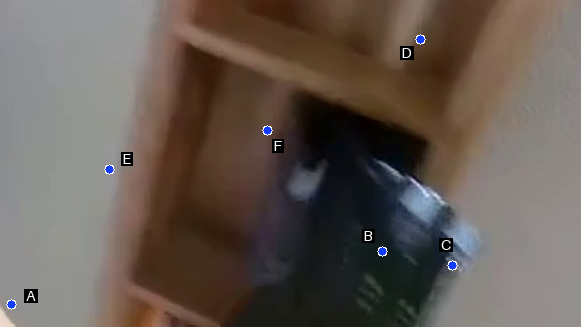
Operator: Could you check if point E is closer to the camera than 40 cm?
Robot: Yes.
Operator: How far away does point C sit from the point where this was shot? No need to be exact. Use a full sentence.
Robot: The camera sees point C at a depth of 12 cm.
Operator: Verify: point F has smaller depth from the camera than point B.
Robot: No.
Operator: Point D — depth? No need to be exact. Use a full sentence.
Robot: The camera depth at point D is 17 cm.
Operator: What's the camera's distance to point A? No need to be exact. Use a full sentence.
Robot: The z-distance from the camera to point A is 26 cm.
